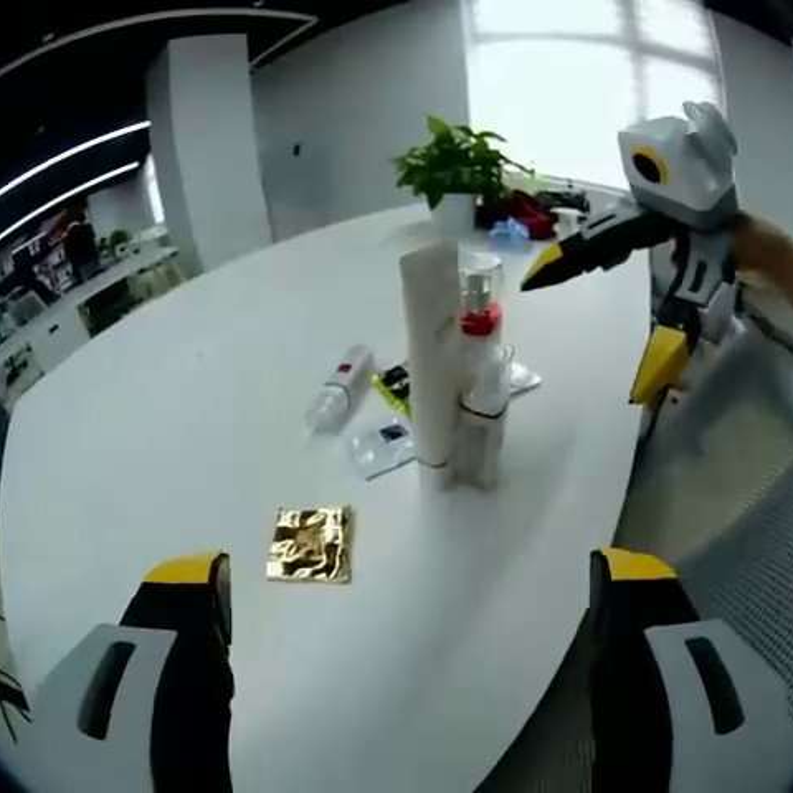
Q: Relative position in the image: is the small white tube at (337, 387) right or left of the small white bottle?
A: left
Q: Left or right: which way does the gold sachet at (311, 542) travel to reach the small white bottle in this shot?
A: right
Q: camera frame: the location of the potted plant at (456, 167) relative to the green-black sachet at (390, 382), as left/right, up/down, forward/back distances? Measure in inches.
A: right by 6.6 / up by 24.4 / forward by 15.2
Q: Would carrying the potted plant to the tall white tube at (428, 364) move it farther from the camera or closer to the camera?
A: closer
